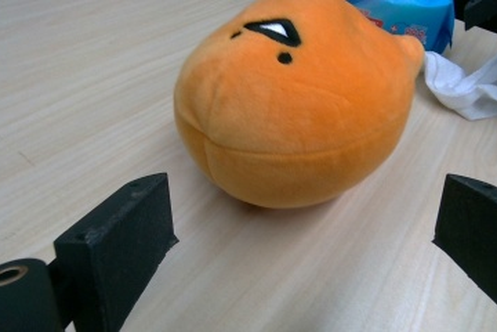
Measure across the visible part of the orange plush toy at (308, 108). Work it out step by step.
True span ≈ 10.4 cm
Edge pixels: (197, 48), (390, 153)
Span in pixels = √((390 − 197)² + (153 − 48)²) = 220 px
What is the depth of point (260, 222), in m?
0.182
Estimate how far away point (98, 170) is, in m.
0.192
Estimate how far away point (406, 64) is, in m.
0.158
